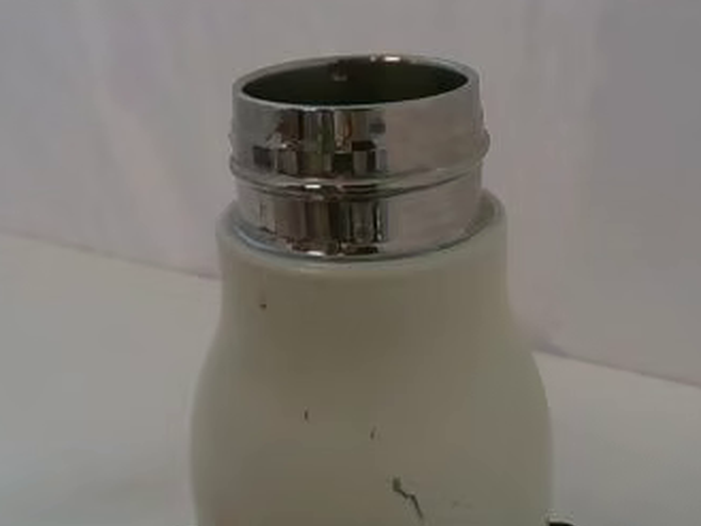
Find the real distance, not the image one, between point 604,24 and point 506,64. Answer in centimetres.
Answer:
5.4
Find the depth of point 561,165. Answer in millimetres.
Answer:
454
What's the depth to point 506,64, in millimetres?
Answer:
447
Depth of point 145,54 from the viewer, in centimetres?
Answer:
55.4
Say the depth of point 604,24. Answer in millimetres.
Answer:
417
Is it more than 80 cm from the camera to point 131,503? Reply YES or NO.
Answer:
NO
